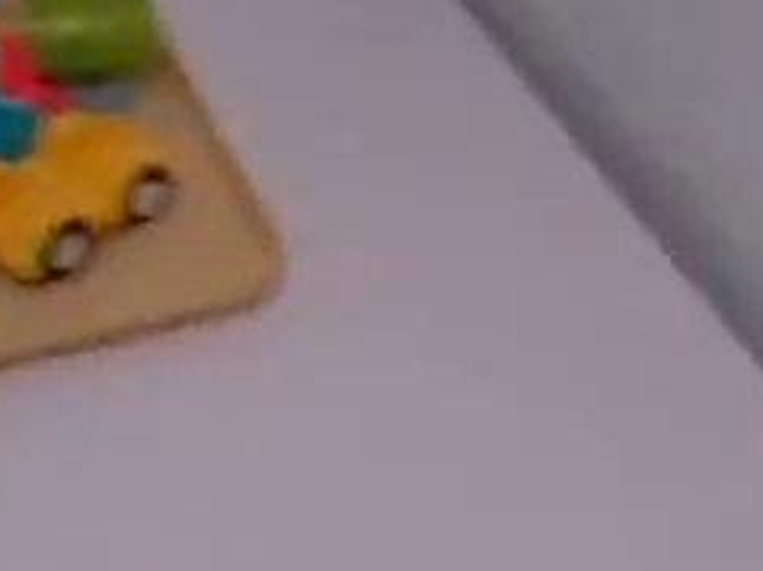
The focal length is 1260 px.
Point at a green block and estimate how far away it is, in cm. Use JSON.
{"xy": [87, 14], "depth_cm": 61.6}
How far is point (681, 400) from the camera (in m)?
0.502
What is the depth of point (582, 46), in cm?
63.9
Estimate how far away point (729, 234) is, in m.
0.554
